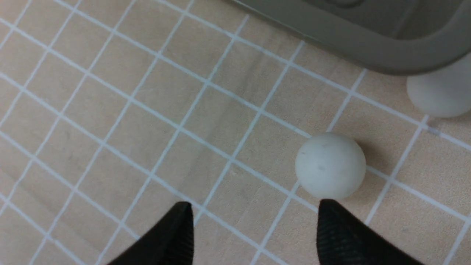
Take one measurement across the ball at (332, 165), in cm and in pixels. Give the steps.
True span ≈ 3.9 cm
Edges: (295, 163), (366, 168)
Span in pixels = √((366 - 295)² + (168 - 163)²) = 71 px
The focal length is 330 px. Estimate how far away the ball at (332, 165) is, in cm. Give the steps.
Depth = focal length · true span / span in pixels = 330 · 3.9 / 71 = 18.1 cm
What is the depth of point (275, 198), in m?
0.221
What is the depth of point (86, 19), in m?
0.284
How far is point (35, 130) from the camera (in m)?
0.273
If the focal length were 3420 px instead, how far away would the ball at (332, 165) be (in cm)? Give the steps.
Depth = focal length · true span / span in pixels = 3420 · 3.9 / 71 = 187.9 cm
